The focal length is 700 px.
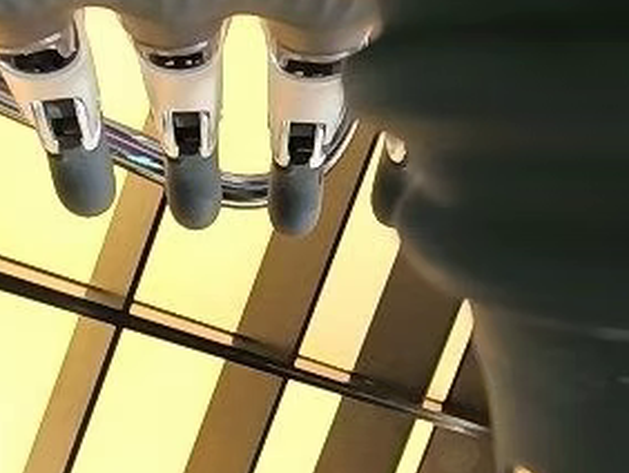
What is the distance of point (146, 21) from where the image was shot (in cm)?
10.7

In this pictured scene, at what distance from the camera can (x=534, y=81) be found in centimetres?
5.6

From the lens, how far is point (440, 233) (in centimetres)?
6.4

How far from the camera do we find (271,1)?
98 millimetres

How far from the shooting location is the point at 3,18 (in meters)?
0.100

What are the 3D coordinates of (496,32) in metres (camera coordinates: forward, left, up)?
(0.057, -0.013, 0.014)

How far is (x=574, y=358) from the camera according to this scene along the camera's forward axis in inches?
2.38

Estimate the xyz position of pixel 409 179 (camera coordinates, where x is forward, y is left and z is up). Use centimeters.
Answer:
(6.9, -0.9, 0.5)

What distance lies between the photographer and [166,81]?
0.164 m

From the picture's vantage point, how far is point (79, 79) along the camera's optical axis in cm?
13.7

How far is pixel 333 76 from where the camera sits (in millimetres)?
158

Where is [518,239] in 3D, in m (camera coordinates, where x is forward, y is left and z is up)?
(0.060, -0.017, -0.001)

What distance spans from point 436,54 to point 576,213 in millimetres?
16
